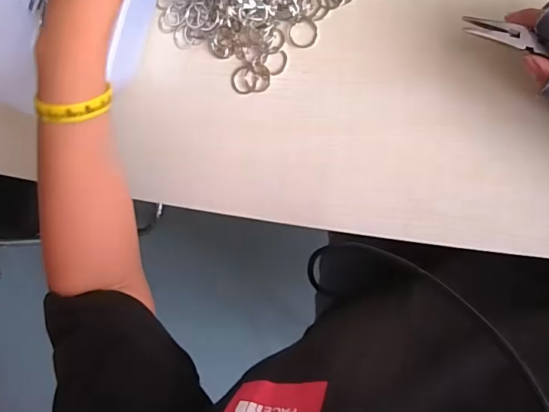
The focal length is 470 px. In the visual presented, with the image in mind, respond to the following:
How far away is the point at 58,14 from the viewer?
0.27 metres

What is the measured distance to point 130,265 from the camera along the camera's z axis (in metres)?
0.37

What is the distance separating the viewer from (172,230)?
4.103ft

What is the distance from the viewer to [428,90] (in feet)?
1.12

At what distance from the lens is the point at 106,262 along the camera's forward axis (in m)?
0.34

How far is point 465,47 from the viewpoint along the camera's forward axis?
32.6 cm
